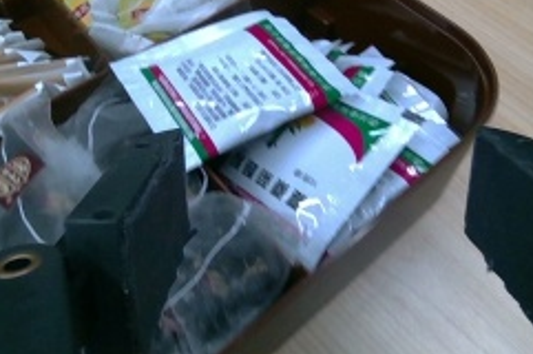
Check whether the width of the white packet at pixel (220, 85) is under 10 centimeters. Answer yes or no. yes
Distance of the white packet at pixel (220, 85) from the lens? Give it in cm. ~19.6 centimeters
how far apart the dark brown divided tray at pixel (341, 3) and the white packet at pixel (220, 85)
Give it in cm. ~10.2 centimeters
